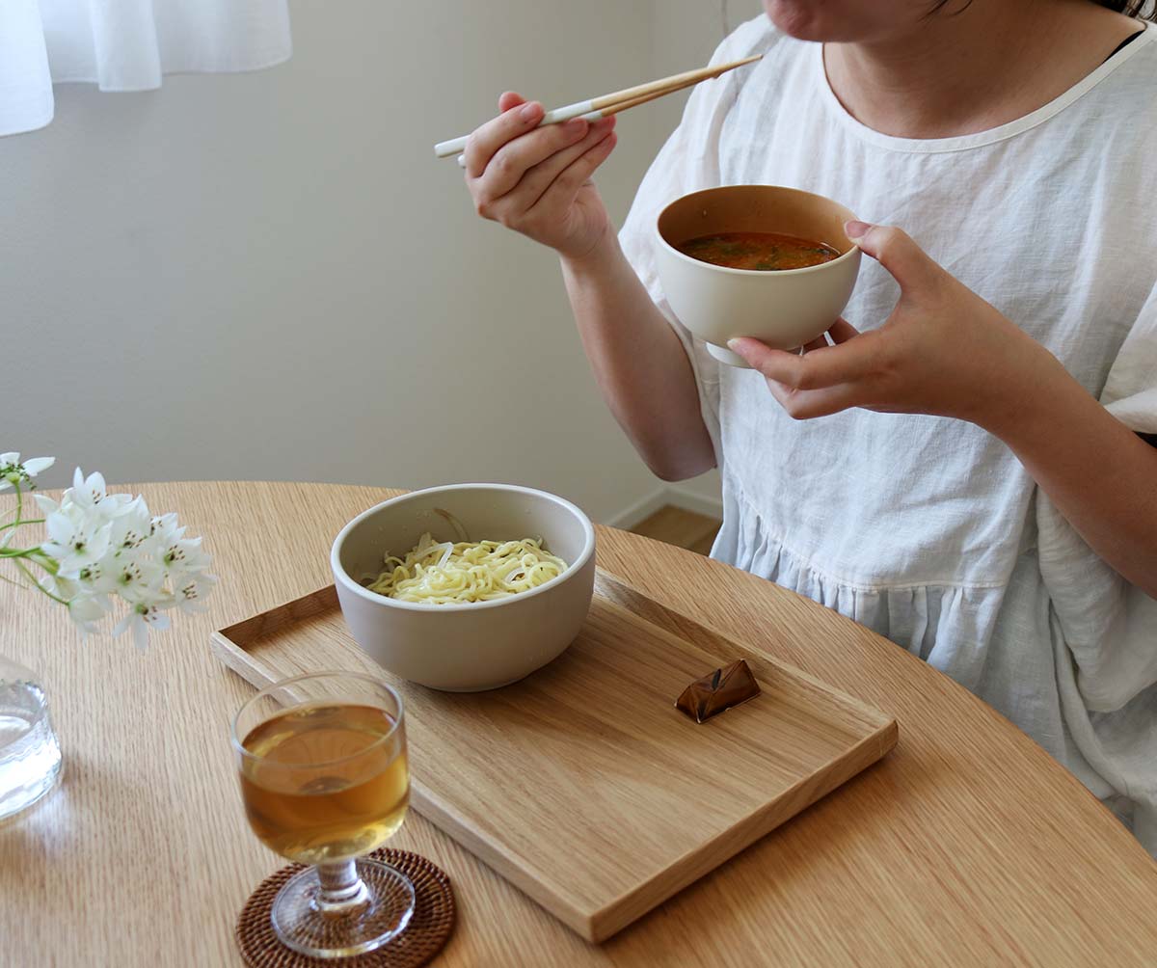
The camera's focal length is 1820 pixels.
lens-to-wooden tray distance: 1012 millimeters
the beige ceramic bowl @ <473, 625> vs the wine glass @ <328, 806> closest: The wine glass
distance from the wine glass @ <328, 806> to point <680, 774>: 219 millimeters
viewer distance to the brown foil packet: 1042 millimeters
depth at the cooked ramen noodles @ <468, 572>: 1085 millimeters
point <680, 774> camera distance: 991 millimeters
